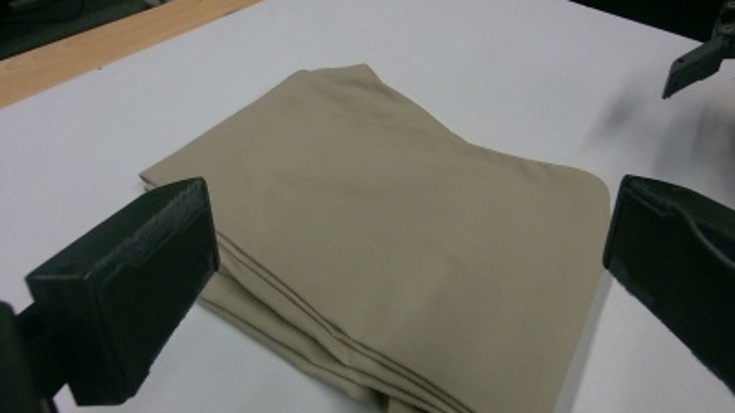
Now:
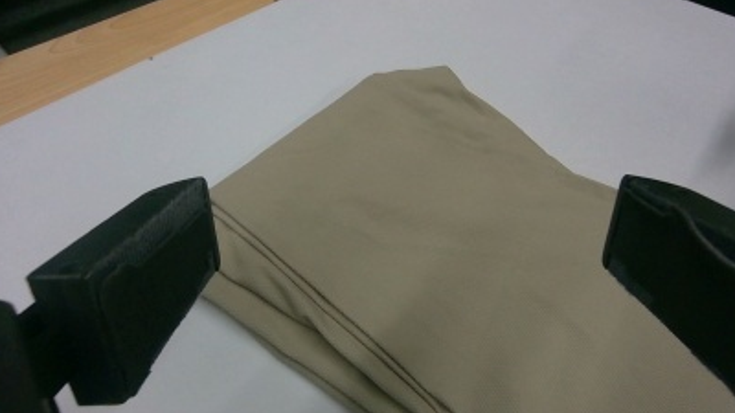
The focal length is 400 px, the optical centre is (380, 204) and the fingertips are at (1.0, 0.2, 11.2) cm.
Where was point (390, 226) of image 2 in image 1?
[304, 192]
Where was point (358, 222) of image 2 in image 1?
[276, 191]
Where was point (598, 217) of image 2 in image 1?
[489, 179]
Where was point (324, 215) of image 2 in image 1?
[246, 186]
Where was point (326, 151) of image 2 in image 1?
[251, 135]
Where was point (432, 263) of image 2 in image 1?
[340, 220]
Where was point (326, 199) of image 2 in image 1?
[249, 173]
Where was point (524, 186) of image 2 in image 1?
[424, 155]
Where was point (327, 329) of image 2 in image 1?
[242, 275]
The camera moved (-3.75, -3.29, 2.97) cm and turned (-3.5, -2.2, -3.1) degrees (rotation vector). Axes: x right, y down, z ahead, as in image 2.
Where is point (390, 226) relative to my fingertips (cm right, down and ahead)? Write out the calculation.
In image 1: (304, 192)
Lens distortion: small
Without the rotation = (304, 192) rotated by (3.5, 2.2, 3.1) degrees = (321, 164)
Parallax in x = 321 − 390 = -69 px
Pixels from centre = 321 − 380 = -59 px
Depth = (focal length × move right − pixels from centre × move ahead) / parallax = (400 × (-3.75) − (-59) × 2.97) / (-69) = (-1500 − (-175.23)) / (-69) = -1324.77 / (-69) = 19.2 cm
Right of the camera = (x − centre x) × depth / focal length = (390 − 380) × 19.2 / 400 = 0.5 cm
Down from the camera = (y − centre y) × depth / focal length = (226 − 204) × 19.2 / 400 = 1.1 cm
Offset = (right, down, depth) − fingertips = (0.5, 1.1, 19.2) − (1.0, 0.2, 11.2) = (-0.5, 0.9, 8.0) cm
If I closed now, would that point be between the fingertips? no
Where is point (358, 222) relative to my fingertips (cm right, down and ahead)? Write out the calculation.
In image 1: (276, 191)
Lens distortion: small
Without the rotation = (276, 191) rotated by (3.5, 2.2, 3.1) degrees = (293, 162)
Parallax in x = 293 − 358 = -65 px
Pixels from centre = 293 − 380 = -87 px
Depth = (focal length × move right − pixels from centre × move ahead) / parallax = (400 × (-3.75) − (-87) × 2.97) / (-65) = (-1500 − (-258.39)) / (-65) = -1241.61 / (-65) = 19.1 cm
Right of the camera = (x − centre x) × depth / focal length = (358 − 380) × 19.1 / 400 = -1.1 cm
Down from the camera = (y − centre y) × depth / focal length = (222 − 204) × 19.1 / 400 = 0.9 cm
Offset = (right, down, depth) − fingertips = (-1.1, 0.9, 19.1) − (1.0, 0.2, 11.2) = (-2.1, 0.7, 7.9) cm
If I closed now, would that point be between the fingertips? no
